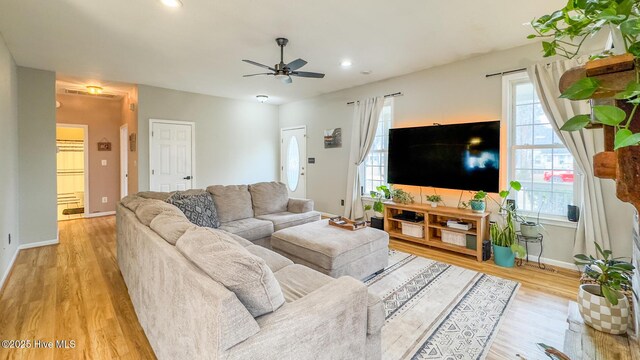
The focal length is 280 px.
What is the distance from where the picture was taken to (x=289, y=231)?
3047mm

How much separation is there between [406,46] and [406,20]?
2.16 ft

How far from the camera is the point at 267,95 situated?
598 cm

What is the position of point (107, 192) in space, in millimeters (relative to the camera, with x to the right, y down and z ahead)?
(-4895, 288, 6445)

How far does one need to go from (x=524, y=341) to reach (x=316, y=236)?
1.81 metres

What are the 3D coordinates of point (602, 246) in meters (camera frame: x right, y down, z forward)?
(2.93, 0.69, 2.90)

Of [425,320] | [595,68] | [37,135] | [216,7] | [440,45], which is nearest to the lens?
[595,68]

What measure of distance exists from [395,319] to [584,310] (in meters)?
1.21

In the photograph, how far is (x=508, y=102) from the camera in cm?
356

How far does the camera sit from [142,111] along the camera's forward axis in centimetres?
510

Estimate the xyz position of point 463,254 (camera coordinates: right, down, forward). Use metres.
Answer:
(1.89, 0.98, 3.68)

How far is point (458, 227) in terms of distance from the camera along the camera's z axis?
369cm

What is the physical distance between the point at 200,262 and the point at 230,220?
8.03 feet

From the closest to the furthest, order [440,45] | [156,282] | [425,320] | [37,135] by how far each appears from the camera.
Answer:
[156,282] → [425,320] → [440,45] → [37,135]

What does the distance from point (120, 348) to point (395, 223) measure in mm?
3710

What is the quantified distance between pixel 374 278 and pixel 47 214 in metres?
4.92

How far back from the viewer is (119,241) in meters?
2.91

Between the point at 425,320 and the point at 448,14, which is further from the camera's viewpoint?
the point at 448,14

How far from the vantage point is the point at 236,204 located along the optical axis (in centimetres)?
373

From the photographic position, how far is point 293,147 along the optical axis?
22.2 feet

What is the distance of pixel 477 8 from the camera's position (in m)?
2.63

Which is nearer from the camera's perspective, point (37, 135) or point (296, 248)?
point (296, 248)
